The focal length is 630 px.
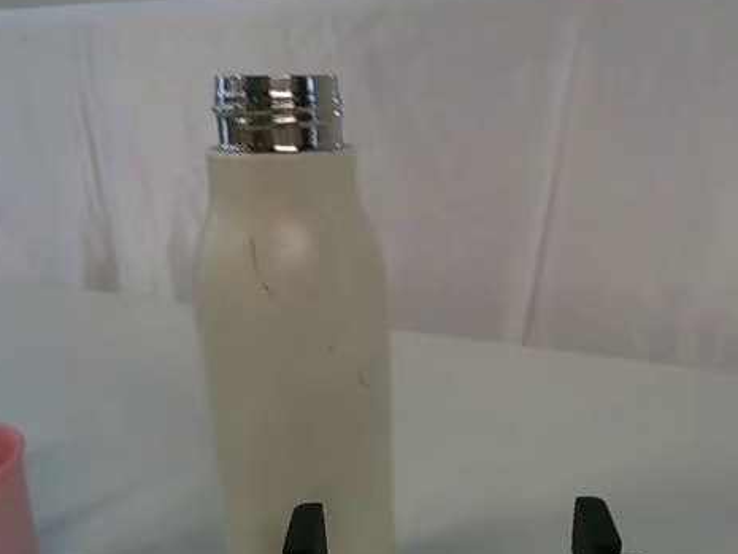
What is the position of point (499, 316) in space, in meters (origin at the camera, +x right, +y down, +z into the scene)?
(0.127, 0.039, 0.601)

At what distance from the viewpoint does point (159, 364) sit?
1.791 ft

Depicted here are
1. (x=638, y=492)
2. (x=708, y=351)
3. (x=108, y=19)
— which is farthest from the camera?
(x=108, y=19)

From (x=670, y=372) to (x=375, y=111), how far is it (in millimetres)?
353

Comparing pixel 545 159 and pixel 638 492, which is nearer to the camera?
pixel 638 492

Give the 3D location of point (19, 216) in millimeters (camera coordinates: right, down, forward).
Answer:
(-443, -75, 843)

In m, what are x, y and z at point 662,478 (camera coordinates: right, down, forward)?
(0.174, 0.120, 0.350)

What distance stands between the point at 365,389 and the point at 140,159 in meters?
0.616

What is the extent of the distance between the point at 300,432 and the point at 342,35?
0.484 metres

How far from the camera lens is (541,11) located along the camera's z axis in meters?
0.518

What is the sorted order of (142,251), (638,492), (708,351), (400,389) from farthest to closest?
(142,251) > (708,351) > (400,389) > (638,492)

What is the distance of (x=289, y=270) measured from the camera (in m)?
0.191

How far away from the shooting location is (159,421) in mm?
449

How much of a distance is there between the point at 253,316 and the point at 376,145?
440mm

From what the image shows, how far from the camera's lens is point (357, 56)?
597 millimetres

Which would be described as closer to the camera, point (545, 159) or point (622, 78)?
point (622, 78)

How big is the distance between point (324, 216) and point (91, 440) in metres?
0.319

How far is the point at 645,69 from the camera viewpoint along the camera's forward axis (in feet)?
1.626

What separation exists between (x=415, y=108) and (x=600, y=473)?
0.366 meters

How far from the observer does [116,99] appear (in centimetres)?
73.0

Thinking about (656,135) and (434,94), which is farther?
(434,94)

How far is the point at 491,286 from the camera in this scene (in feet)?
1.955

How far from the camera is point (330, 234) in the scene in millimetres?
195
